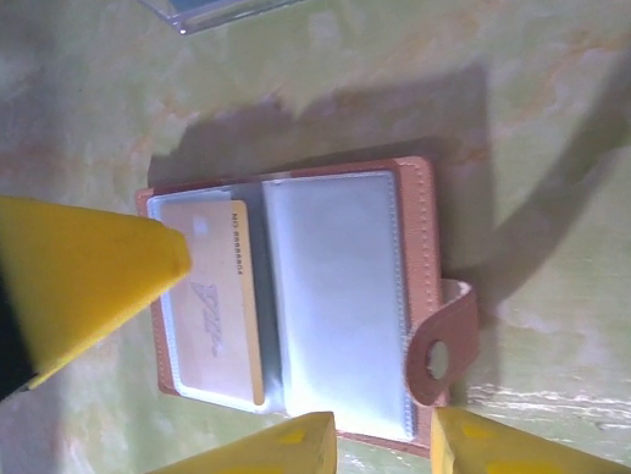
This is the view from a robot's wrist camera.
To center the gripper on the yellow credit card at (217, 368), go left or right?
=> Left
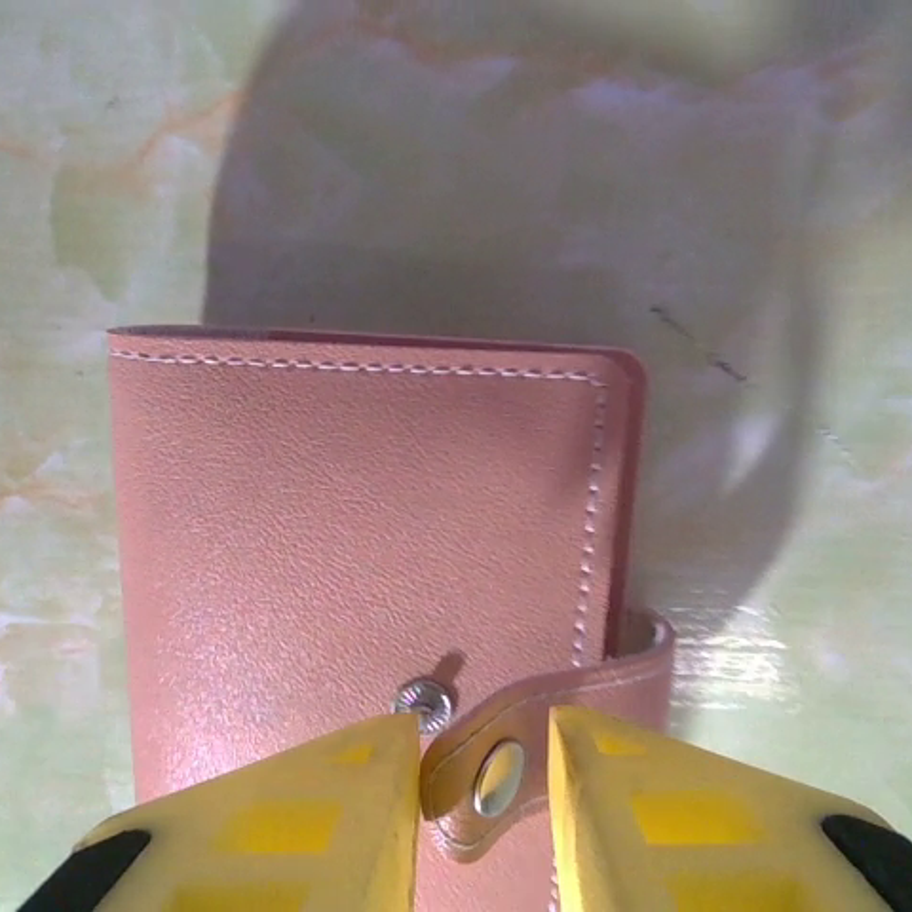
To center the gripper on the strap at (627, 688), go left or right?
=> Right
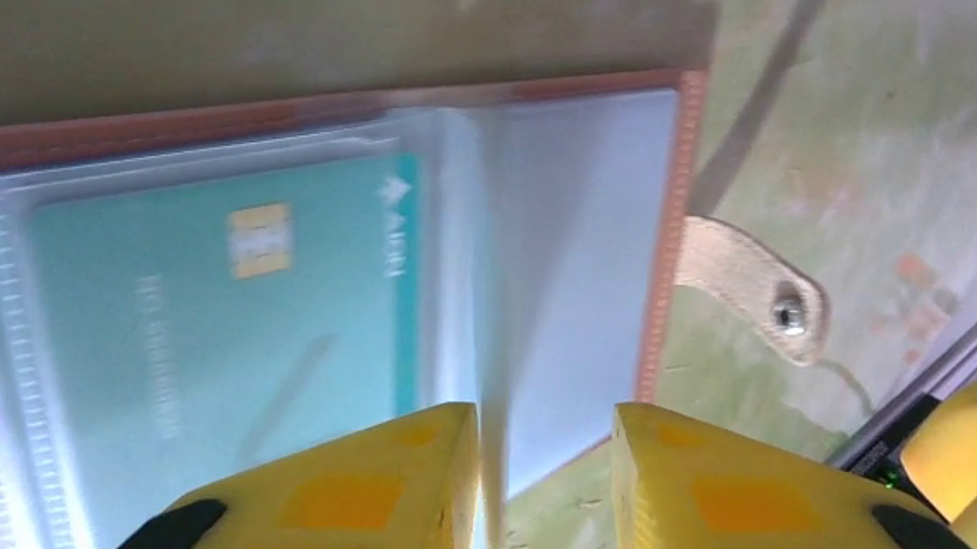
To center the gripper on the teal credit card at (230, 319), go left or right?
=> Left
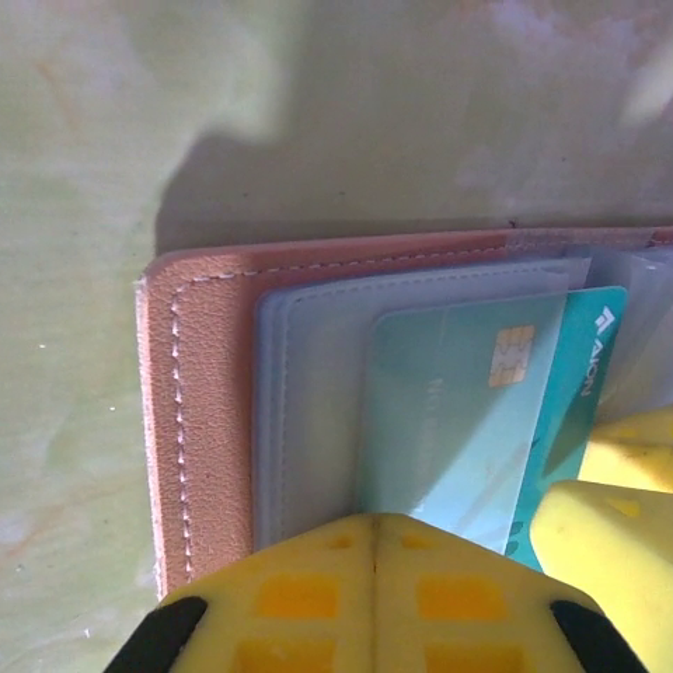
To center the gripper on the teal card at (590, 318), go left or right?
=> Right
